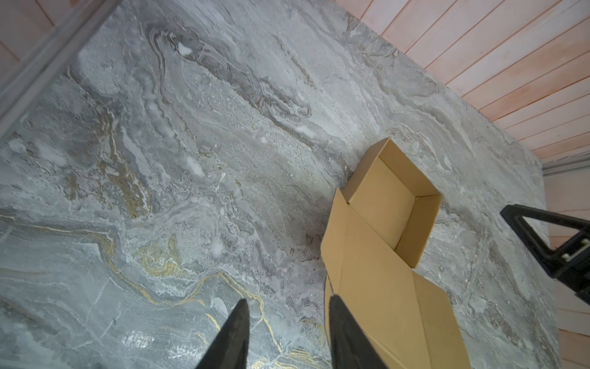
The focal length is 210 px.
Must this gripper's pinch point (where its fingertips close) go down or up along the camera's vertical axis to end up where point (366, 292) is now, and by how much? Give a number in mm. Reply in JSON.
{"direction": "down", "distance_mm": 53}

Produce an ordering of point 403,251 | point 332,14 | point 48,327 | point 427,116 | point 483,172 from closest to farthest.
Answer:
point 48,327 < point 403,251 < point 332,14 < point 427,116 < point 483,172

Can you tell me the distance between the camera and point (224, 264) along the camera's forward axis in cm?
28.4

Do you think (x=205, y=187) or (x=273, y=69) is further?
(x=273, y=69)

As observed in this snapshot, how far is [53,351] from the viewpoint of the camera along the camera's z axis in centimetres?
21.2

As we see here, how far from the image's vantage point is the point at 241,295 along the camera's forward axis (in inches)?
11.15

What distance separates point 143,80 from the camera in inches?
11.67

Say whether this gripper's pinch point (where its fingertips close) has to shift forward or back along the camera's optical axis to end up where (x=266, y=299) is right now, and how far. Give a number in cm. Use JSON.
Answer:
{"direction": "forward", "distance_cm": 19.9}

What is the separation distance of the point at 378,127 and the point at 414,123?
11.5cm

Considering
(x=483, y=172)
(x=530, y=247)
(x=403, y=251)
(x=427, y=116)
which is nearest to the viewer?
(x=530, y=247)

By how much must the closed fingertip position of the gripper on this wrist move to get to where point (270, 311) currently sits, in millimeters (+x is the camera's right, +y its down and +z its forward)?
(-25, 108, 198)

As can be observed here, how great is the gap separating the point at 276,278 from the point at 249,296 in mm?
43

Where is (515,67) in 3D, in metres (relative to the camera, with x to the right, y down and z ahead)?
(0.533, -0.271, 0.486)

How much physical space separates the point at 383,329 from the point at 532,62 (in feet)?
2.17

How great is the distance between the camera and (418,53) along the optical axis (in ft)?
1.71

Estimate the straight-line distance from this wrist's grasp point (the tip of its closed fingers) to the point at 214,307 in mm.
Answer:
220

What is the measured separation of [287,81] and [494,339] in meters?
0.65

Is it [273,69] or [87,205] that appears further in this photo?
[273,69]

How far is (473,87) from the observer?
1.804 feet

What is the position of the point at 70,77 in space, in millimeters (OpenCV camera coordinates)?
(-282, -137, 267)

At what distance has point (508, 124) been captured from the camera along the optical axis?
609 mm

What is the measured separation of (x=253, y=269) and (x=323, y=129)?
25.9 centimetres

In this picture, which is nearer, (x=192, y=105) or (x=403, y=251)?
(x=192, y=105)

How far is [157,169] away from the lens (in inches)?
11.01

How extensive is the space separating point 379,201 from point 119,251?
1.348 ft

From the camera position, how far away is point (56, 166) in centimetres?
24.4

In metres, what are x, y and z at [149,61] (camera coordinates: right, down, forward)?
(-0.205, -0.178, 0.305)
